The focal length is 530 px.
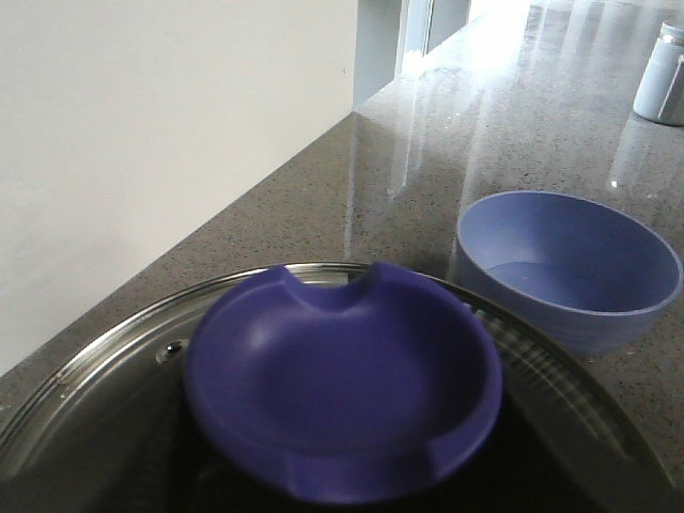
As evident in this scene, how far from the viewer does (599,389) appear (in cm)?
16.1

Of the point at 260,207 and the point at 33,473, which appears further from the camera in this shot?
the point at 260,207

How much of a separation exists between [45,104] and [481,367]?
310 mm

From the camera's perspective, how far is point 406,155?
63.0 cm

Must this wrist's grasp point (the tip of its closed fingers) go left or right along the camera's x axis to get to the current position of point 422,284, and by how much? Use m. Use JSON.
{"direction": "right", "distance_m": 0.018}

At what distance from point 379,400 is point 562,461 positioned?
0.109ft

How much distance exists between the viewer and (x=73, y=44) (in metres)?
0.320

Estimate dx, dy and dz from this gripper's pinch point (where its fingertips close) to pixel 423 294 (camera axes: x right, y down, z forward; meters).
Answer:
(0.018, -0.020, 0.000)

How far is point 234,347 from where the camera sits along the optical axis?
106mm

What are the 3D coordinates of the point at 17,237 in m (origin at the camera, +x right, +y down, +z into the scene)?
(-0.196, 0.002, 0.321)

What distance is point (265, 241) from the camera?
0.471m

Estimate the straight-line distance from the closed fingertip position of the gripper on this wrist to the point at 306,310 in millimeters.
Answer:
18

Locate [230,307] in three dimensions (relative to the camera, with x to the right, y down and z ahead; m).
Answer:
(-0.024, 0.015, 0.111)

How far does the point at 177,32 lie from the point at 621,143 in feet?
1.861

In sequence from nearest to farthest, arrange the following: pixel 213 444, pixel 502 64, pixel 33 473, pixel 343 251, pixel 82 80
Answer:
pixel 33 473, pixel 213 444, pixel 82 80, pixel 343 251, pixel 502 64

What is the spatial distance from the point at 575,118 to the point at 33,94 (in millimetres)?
690

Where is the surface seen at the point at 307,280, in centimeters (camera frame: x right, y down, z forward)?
(-1.3, 1.6, 18.9)

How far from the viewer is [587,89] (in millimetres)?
867

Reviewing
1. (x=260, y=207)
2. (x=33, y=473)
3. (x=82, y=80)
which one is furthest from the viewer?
(x=260, y=207)

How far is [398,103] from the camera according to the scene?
0.777 metres

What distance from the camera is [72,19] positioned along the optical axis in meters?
0.315

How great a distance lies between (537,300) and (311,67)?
0.398m

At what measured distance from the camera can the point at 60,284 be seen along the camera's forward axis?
1.180ft

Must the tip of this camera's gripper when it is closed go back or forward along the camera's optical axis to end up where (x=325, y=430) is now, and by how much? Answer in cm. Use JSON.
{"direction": "back", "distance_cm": 1.9}

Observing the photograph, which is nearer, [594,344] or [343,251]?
[594,344]

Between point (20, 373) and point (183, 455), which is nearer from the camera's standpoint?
point (183, 455)

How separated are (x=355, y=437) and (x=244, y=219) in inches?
16.39
